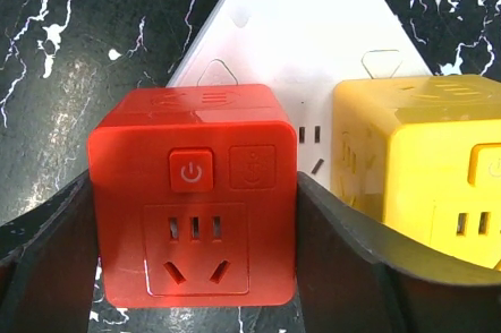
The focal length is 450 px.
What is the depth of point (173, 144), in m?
0.125
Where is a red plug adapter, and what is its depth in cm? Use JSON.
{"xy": [193, 168], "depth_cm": 12.6}
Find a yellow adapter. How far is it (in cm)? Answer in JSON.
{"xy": [444, 159], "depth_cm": 12.3}
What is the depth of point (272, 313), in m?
0.224
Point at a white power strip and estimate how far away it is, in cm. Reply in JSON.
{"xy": [302, 23], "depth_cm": 17.2}
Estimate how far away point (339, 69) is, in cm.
17.6
